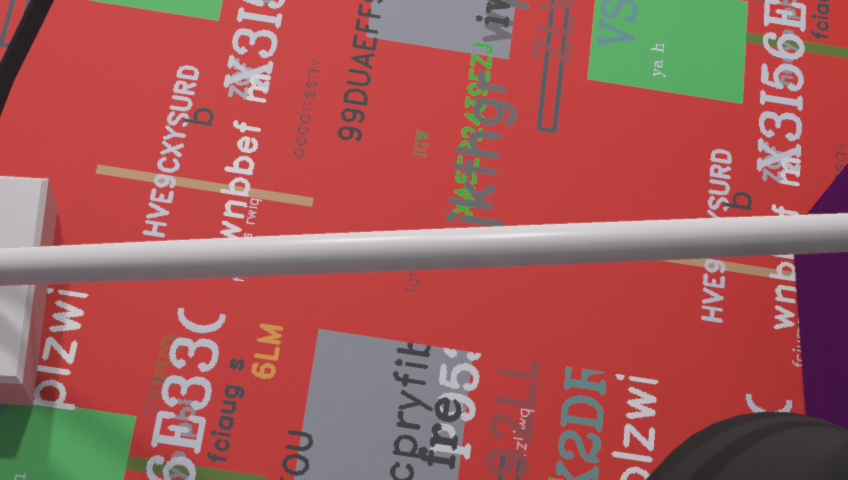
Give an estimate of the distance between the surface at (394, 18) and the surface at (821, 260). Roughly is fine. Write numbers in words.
Nineteen centimetres

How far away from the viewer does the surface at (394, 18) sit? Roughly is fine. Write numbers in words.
Sixty-two centimetres

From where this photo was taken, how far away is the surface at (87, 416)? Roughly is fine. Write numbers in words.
Fifty-five centimetres

